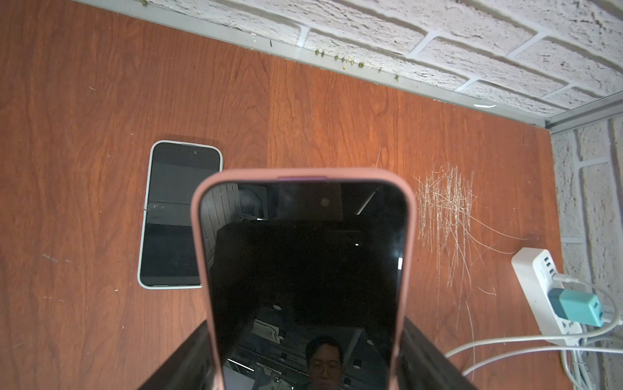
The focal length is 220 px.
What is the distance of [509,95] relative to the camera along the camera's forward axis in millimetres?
426

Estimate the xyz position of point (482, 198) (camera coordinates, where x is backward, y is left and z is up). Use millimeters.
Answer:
(-386, -310, 0)

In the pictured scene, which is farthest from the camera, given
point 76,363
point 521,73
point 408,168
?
point 521,73

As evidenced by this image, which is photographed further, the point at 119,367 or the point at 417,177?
the point at 417,177

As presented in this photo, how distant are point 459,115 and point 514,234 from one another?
22.8cm

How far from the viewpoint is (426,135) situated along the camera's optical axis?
0.365 metres

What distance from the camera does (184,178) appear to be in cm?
24.8

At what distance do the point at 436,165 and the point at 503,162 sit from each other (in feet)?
0.536

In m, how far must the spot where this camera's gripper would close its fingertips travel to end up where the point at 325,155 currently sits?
0.242

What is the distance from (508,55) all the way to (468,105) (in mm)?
91

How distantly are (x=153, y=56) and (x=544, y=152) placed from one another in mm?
704

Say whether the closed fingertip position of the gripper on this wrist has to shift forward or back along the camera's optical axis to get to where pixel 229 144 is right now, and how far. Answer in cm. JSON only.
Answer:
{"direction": "forward", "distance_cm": 18.0}

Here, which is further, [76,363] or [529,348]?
[529,348]

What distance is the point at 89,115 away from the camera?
9.33 inches

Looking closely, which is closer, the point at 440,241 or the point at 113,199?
the point at 113,199

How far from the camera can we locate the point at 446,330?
0.337m

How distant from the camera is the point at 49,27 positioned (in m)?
0.235

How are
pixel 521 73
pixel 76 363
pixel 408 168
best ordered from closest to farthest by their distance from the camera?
pixel 76 363
pixel 408 168
pixel 521 73

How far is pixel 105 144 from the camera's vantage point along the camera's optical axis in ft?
0.782

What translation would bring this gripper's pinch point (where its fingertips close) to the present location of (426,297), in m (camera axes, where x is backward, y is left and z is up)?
(-0.237, -0.182, -0.090)

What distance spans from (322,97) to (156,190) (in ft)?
0.787

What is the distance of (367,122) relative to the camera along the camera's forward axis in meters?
0.336

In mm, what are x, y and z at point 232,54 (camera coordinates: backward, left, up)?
(-288, 99, 178)

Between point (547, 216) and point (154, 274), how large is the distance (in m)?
0.669

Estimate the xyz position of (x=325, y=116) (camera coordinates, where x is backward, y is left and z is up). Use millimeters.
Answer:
(-316, -26, 111)

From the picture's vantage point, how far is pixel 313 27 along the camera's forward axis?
0.307 m

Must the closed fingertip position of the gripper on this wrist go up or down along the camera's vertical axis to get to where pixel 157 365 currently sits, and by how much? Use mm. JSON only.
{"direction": "down", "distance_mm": 114}
